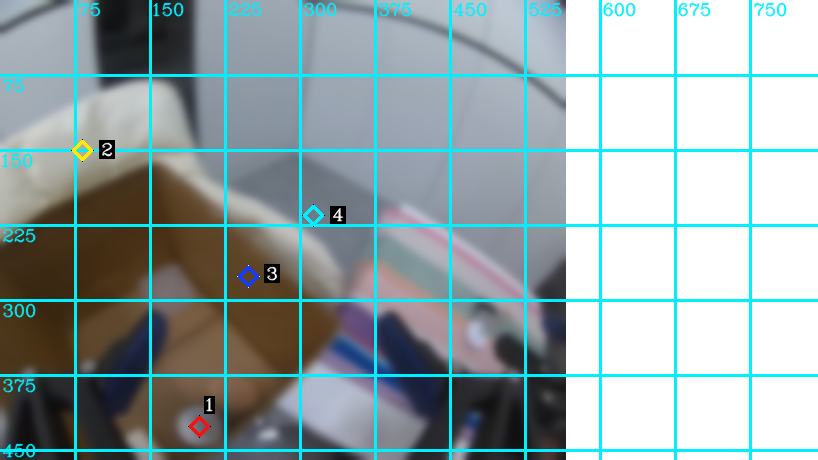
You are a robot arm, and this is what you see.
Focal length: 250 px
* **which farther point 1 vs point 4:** point 4
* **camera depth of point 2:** 33 centimeters
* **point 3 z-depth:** 24 centimeters
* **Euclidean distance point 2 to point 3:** 39 centimeters
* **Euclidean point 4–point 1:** 108 centimeters
